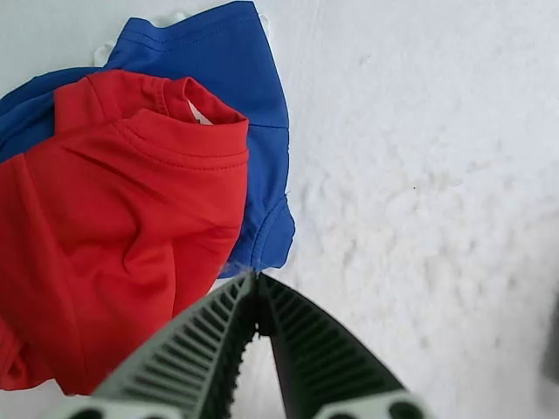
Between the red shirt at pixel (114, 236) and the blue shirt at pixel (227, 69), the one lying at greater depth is the blue shirt.
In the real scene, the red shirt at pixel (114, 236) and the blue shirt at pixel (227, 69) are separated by 0.136 m, point to point.
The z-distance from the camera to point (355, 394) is 0.080 m.
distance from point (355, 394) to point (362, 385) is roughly 0.003 m
